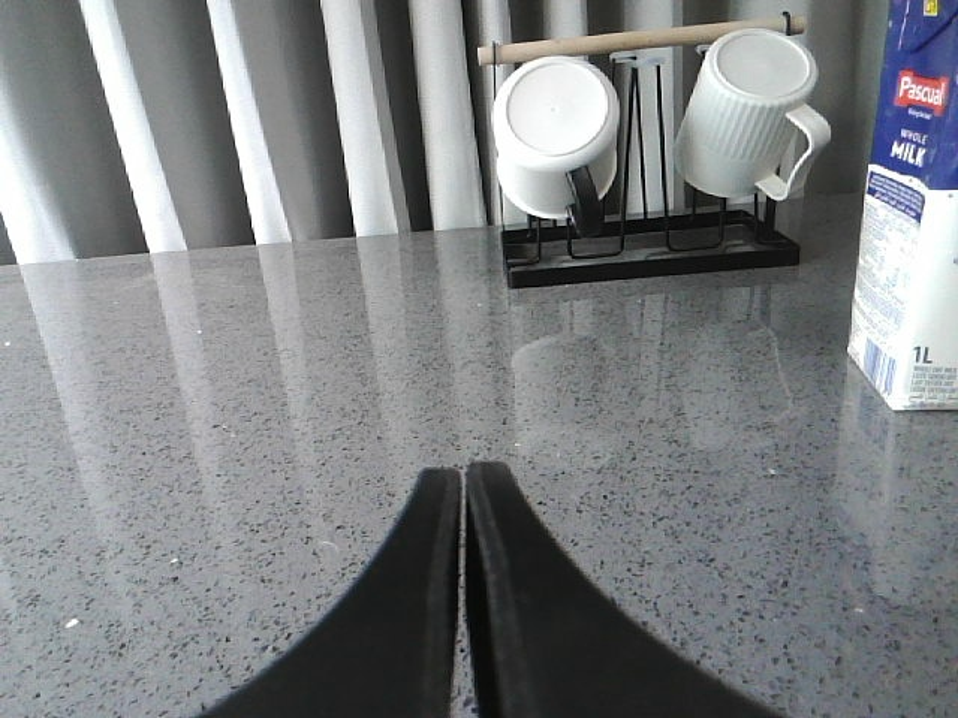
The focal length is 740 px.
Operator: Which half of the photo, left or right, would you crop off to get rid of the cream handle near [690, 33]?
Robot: Right
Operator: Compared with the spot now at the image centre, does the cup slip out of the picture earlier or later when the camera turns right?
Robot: Later
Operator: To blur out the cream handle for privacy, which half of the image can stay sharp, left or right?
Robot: Left
